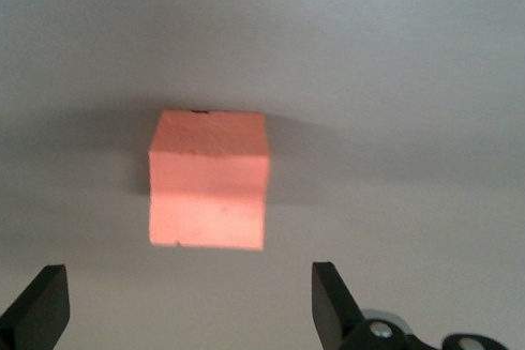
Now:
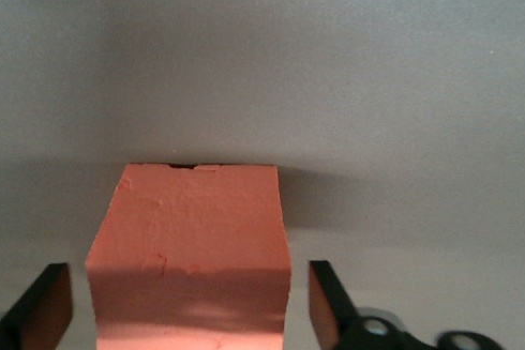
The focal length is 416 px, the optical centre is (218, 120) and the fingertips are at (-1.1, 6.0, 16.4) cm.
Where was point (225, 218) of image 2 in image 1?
[230, 136]
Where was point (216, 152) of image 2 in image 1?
[223, 103]
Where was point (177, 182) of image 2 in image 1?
[198, 119]
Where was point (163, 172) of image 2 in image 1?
[188, 114]
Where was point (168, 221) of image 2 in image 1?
[195, 136]
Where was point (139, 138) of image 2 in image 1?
[171, 93]
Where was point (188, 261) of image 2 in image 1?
[209, 153]
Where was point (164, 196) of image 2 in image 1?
[191, 125]
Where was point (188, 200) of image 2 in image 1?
[206, 128]
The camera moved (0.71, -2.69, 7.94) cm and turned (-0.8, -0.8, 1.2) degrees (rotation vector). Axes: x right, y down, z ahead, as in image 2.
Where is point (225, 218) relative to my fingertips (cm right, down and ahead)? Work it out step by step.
In image 1: (230, 136)
Lens distortion: small
Without the rotation = (230, 136) rotated by (0.8, 0.8, -1.2) degrees = (236, 130)
Disparity in y = 130 − 218 = -88 px
Pixels from centre = 130 − 120 = 10 px
Depth = (focal length × move down − pixels from centre × move ahead) / disparity = (416 × (-2.69) − 10 × 7.94) / (-88) = (-1119.04 − 79.4) / (-88) = -1198.44 / (-88) = 13.6 cm
Right of the camera = (x − centre x) × depth / focal length = (225 − 218) × 13.6 / 416 = 0.2 cm
Down from the camera = (y − centre y) × depth / focal length = (218 − 120) × 13.6 / 416 = 3.2 cm
Offset = (right, down, depth) − fingertips = (0.2, 3.2, 13.6) − (-1.1, 6.0, 16.4) = (1.3, -2.8, -2.8) cm
If I closed now, would that point be between the fingertips? no
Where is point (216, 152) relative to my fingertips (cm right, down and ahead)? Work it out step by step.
In image 1: (223, 103)
Lens distortion: small
Without the rotation = (223, 103) rotated by (0.8, 0.8, -1.2) degrees = (228, 97)
Disparity in y = 97 − 152 = -55 px
Pixels from centre = 97 − 120 = -23 px
Depth = (focal length × move down − pixels from centre × move ahead) / disparity = (416 × (-2.69) − (-23) × 7.94) / (-55) = (-1119.04 − (-182.62)) / (-55) = -936.42 / (-55) = 17.0 cm
Right of the camera = (x − centre x) × depth / focal length = (216 − 218) × 17.0 / 416 = -0.1 cm
Down from the camera = (y − centre y) × depth / focal length = (152 − 120) × 17.0 / 416 = 1.3 cm
Offset = (right, down, depth) − fingertips = (-0.1, 1.3, 17.0) − (-1.1, 6.0, 16.4) = (1.0, -4.7, 0.6) cm
If I closed now, would that point be between the fingertips? no
